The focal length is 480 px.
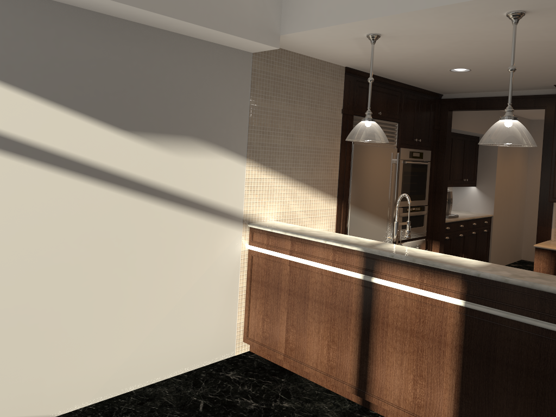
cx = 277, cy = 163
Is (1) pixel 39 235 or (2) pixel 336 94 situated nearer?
(1) pixel 39 235

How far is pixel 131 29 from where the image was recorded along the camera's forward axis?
3138mm

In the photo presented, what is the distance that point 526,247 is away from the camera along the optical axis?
882cm

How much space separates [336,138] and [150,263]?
7.39ft

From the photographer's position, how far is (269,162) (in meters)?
4.10

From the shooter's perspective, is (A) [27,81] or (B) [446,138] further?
(B) [446,138]

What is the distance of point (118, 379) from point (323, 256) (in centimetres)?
162

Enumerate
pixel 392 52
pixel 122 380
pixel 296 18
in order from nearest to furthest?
pixel 122 380
pixel 296 18
pixel 392 52

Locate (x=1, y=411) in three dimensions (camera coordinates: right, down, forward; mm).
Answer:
(-1557, 1402, 2703)

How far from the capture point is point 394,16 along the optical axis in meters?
3.03

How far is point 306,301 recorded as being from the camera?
140 inches

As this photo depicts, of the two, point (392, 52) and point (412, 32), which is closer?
point (412, 32)

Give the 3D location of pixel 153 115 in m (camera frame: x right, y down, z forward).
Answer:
(-0.85, -0.32, 3.29)

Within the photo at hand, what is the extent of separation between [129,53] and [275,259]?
187 cm

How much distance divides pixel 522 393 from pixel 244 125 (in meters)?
2.56

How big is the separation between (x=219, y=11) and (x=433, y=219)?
432cm

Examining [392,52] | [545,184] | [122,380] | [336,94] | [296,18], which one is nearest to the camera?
[122,380]

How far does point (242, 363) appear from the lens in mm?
3812

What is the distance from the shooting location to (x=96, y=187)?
9.93 ft

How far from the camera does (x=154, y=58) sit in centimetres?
327

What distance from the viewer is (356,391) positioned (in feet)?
10.5

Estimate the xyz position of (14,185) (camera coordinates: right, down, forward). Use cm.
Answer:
(-148, 13, 269)

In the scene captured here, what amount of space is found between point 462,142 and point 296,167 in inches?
165
